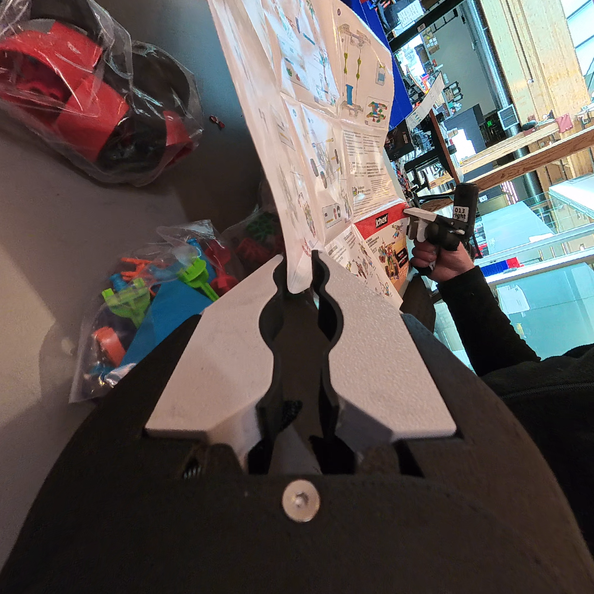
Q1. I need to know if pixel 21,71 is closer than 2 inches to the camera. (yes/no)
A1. No

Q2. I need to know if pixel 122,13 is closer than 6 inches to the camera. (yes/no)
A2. No

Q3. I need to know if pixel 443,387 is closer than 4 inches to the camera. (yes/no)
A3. Yes

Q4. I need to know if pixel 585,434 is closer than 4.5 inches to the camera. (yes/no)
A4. No

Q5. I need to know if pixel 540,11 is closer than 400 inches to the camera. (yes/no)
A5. Yes

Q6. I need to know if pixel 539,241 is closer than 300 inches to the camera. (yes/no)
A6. Yes

